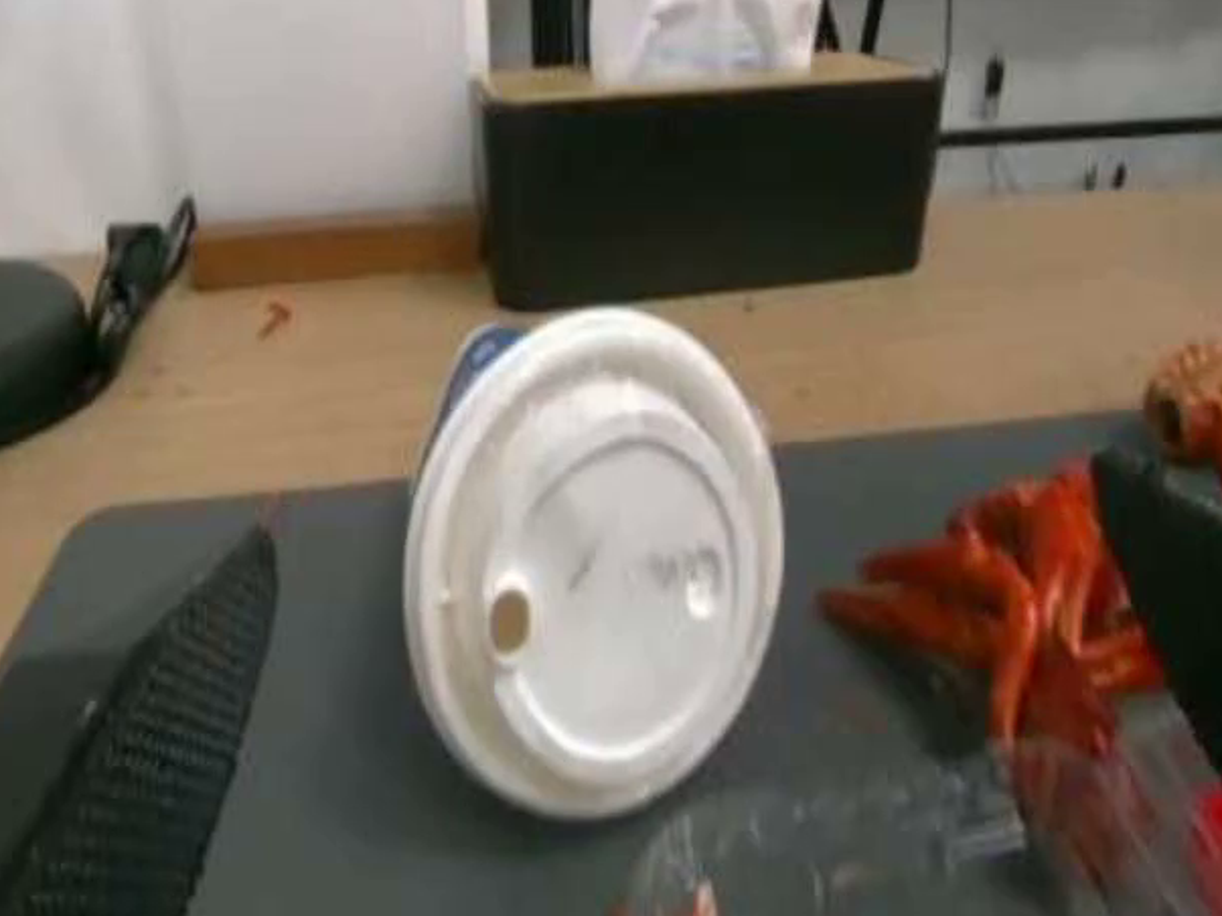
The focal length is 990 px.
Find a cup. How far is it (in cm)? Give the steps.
Location: (590, 556)
Opposite edges: (402, 565), (783, 565)
Apparent size = 783 - 402 = 381 px
True size ≈ 8.7 cm
Depth = focal length · true size / apparent size = 990 · 8.7 / 381 = 22.6 cm
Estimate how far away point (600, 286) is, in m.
0.487
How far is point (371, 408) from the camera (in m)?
0.412
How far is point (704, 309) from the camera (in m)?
0.487
